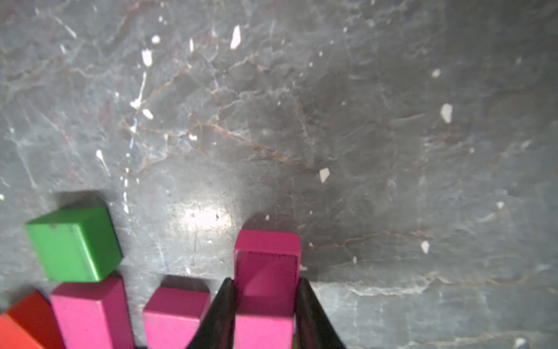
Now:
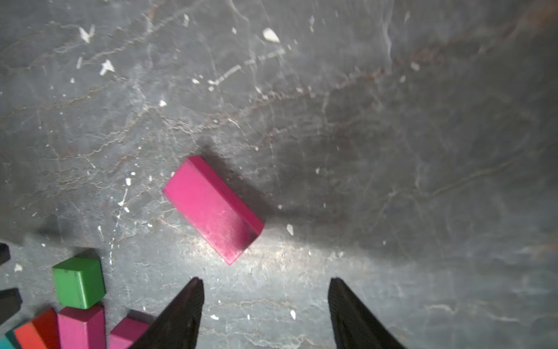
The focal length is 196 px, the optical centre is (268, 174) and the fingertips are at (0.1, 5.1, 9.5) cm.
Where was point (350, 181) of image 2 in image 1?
out of view
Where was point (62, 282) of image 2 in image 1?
[48, 246]
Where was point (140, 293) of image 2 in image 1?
[181, 250]
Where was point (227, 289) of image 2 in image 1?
[325, 225]
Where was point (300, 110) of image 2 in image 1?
out of view
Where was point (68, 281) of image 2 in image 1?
[60, 243]
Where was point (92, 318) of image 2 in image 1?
[108, 293]
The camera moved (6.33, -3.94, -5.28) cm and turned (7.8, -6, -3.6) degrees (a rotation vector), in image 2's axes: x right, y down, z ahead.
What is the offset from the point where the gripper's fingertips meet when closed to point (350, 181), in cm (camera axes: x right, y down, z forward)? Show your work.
Same point in image 1: out of view, so can't triangulate
Depth ≈ 11.1 cm
Right of the camera = (x - centre x) × depth / focal length = (350 - 268) × 11.1 / 196 = 4.6 cm
Down from the camera = (y - centre y) × depth / focal length = (181 - 174) × 11.1 / 196 = 0.4 cm
Offset = (right, down, depth) - fingertips = (4.6, 0.4, 11.1) - (0.1, 5.1, 9.5) = (4.5, -4.7, 1.6) cm
Would the fingertips close on that exact spot? no
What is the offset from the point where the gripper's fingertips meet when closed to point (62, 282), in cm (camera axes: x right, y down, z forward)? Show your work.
Same point in image 1: (48, 246)
Lens distortion: small, but non-square pixels can throw off triangulation
Depth ≈ 14.9 cm
Right of the camera ≈ -15.8 cm
Down from the camera ≈ 7.7 cm
Offset = (right, down, depth) - fingertips = (-15.8, 7.7, 14.9) - (0.1, 5.1, 9.5) = (-15.9, 2.6, 5.4) cm
Would the fingertips close on that exact spot? no
